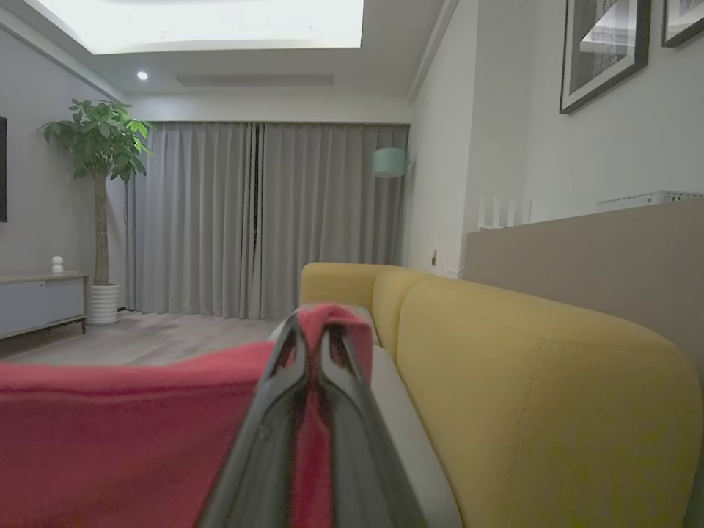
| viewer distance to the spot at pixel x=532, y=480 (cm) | 55 |
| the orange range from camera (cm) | No orange in this image |
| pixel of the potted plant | x=97, y=147 |
